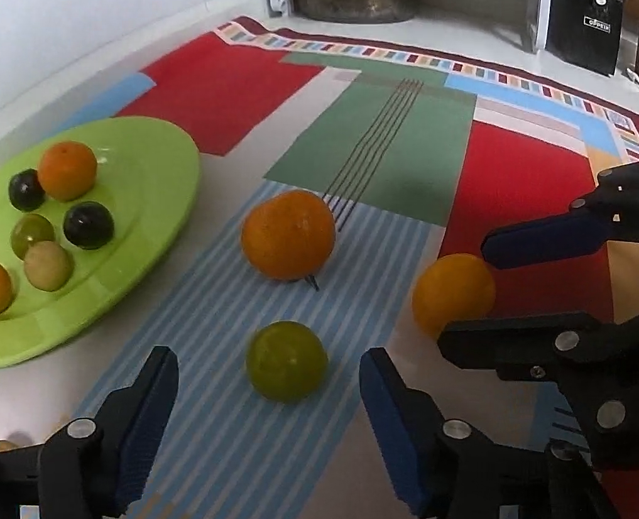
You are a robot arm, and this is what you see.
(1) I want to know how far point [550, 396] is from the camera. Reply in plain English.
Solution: Point [550, 396] sits about 13.0 cm away.
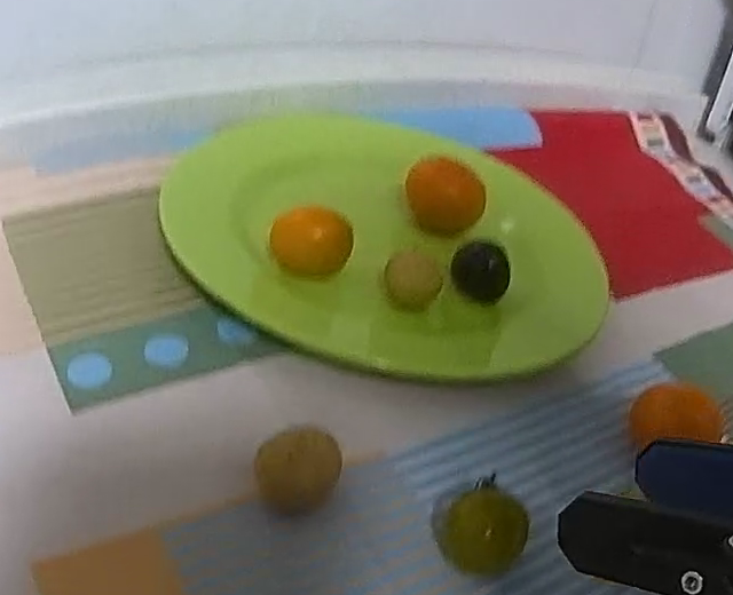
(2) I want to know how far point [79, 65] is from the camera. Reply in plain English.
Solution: Point [79, 65] sits about 33.6 cm away.
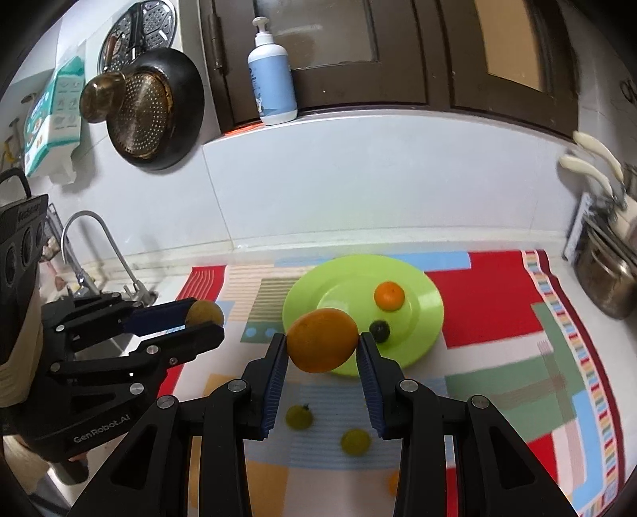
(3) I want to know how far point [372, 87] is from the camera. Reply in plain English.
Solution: Point [372, 87] sits about 30.4 cm away.
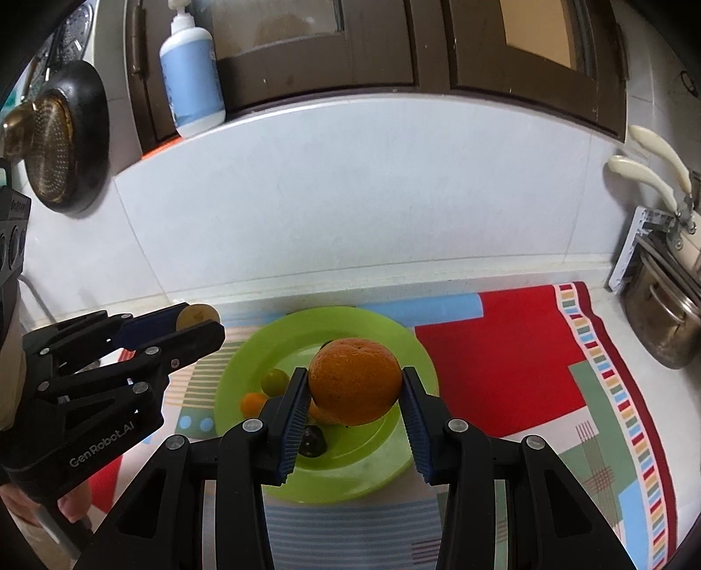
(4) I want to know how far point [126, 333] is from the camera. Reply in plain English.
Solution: Point [126, 333] sits about 11.3 cm away.
